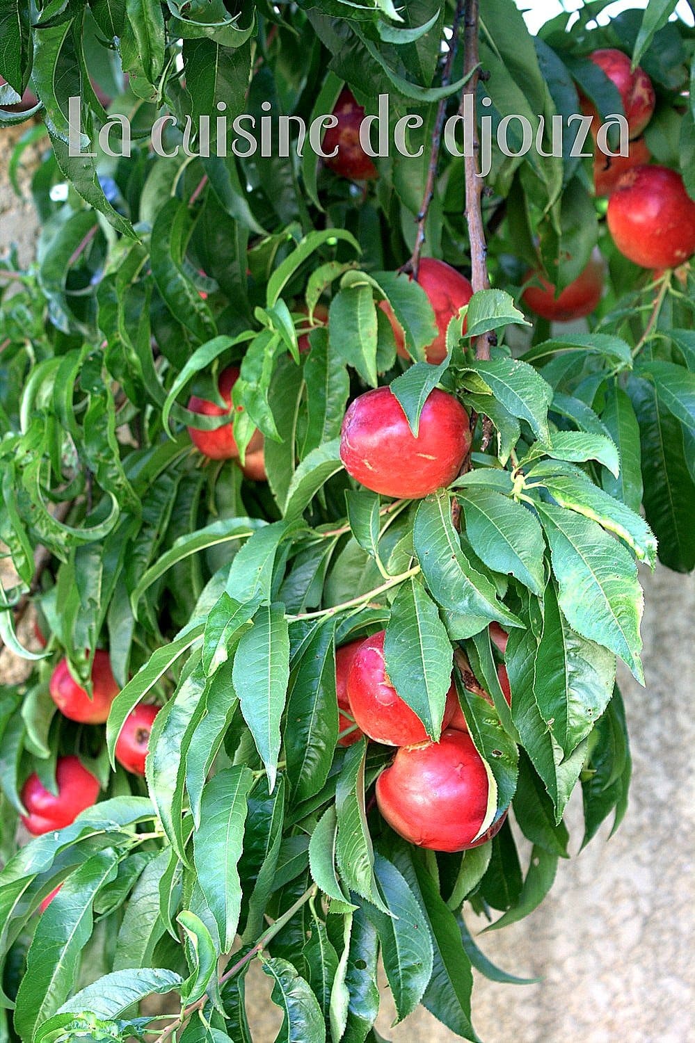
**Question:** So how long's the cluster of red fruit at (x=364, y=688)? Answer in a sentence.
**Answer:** My estimate is 0.226 m.

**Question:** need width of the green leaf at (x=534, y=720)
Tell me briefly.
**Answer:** 0.035 m, roughly.

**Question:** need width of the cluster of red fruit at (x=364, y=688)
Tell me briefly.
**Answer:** Something like 0.081 m.

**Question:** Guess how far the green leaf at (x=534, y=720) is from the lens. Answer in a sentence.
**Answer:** That's 0.697 m.

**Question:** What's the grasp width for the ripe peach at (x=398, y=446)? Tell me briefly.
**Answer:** 0.063 m or so.

